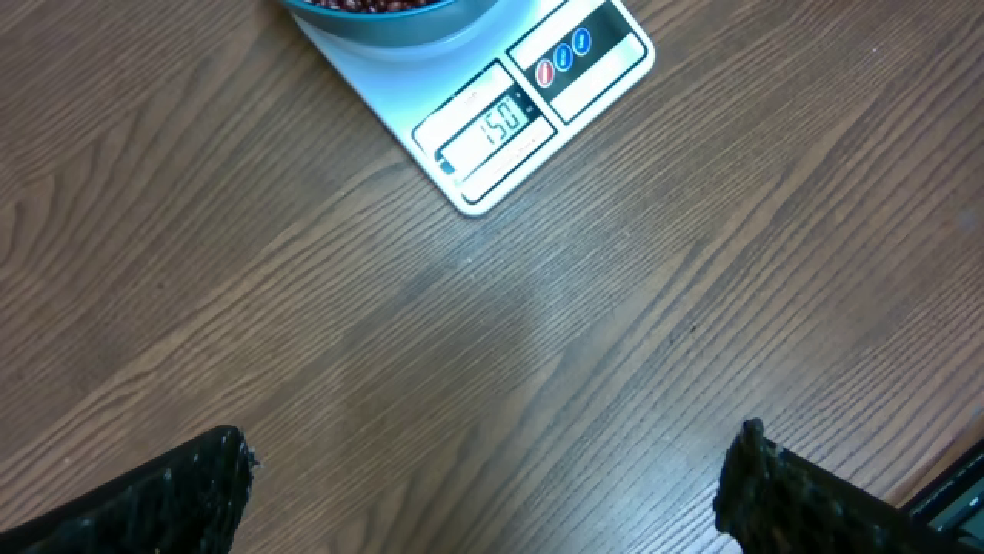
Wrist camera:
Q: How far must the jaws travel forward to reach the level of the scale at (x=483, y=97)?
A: approximately 234 mm
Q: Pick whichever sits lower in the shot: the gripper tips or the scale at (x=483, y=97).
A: the gripper tips
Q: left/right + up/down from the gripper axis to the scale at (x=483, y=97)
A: left by 6 mm and up by 39 mm
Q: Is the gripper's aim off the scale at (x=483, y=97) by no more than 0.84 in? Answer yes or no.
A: no
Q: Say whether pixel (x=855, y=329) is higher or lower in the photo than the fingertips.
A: higher
